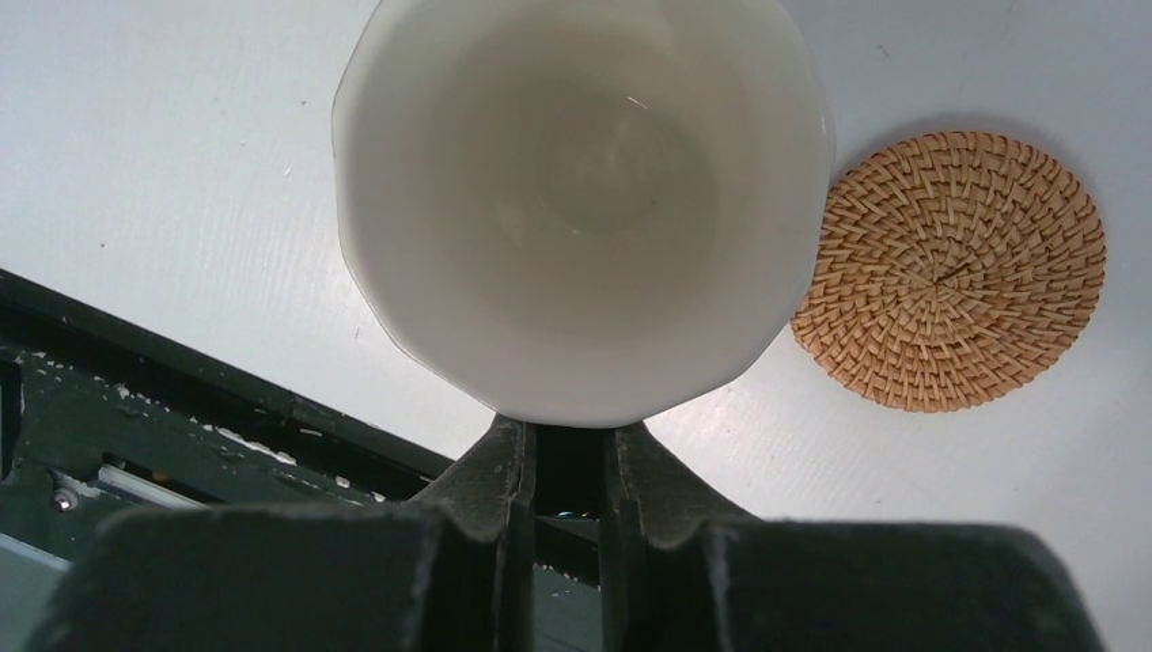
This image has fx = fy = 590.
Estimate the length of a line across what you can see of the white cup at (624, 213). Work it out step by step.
Real size ≈ 8.7 cm
Edge pixels: (338, 213), (821, 213)
Size in the image = 821 - 338 = 483 px
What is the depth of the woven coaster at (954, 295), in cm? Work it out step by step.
Real size ≈ 9.8 cm
Edge pixels: (916, 411), (995, 134)
Size in the image = √((995 - 916)² + (411 - 134)²) = 288 px
Depth = focal length · real size / size in the image = 590 · 9.8 / 288 = 20.1 cm
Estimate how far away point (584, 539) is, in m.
0.26
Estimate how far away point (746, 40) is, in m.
0.10
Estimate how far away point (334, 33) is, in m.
0.21
